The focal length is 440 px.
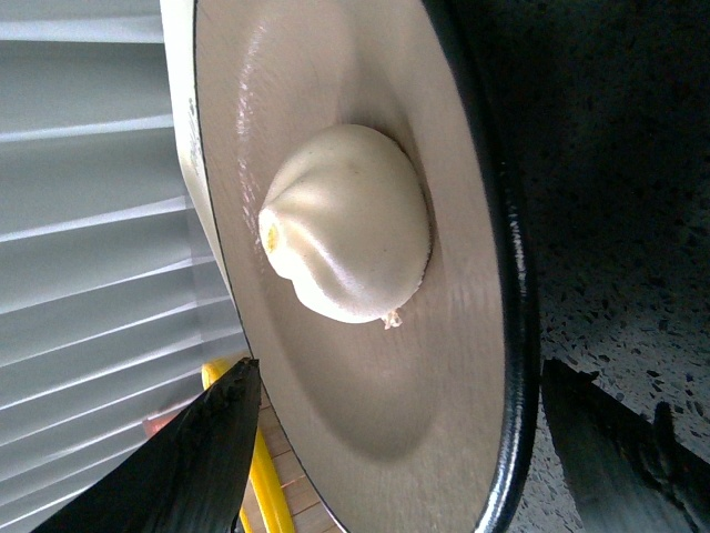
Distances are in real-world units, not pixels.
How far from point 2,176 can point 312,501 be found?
600mm

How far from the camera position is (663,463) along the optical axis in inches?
2.61

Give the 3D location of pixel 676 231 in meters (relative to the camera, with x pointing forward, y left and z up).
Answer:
(0.087, -0.064, 0.008)

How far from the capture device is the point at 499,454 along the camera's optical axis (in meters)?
0.074

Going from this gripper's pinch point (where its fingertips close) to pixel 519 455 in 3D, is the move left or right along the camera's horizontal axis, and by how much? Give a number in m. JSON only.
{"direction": "right", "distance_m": 0.019}

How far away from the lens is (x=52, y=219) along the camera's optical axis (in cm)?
61.4

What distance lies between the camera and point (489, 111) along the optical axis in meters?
0.060

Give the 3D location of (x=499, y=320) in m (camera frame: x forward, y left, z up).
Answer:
(0.068, -0.022, -0.008)

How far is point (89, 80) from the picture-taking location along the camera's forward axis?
0.529m

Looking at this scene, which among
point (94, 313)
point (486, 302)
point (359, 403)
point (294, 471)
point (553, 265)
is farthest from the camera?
point (94, 313)

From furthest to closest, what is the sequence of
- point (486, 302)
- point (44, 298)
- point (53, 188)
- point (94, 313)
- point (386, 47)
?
point (94, 313) > point (44, 298) > point (53, 188) > point (386, 47) > point (486, 302)

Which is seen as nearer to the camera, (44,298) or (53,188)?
(53,188)

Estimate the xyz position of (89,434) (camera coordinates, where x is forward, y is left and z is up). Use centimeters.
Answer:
(108.7, 66.2, -40.5)

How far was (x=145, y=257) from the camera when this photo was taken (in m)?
0.764

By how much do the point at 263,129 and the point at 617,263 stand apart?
0.157m

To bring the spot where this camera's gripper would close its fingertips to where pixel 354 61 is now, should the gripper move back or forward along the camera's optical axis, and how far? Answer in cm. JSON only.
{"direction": "forward", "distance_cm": 2.5}

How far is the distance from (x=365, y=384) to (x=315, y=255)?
87 millimetres

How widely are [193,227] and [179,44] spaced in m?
0.323

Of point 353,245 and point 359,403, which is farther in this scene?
point 359,403

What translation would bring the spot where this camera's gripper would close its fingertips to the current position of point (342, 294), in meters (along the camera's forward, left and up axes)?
(0.017, 0.011, 0.016)

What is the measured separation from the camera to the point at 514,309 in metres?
0.063

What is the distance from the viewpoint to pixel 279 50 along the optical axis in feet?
0.534

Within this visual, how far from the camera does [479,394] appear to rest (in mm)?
84

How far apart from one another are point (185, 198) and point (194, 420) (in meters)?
0.682

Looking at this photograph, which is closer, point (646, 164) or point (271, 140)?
point (646, 164)

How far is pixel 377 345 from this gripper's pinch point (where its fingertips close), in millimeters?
70

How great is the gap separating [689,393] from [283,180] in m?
0.108
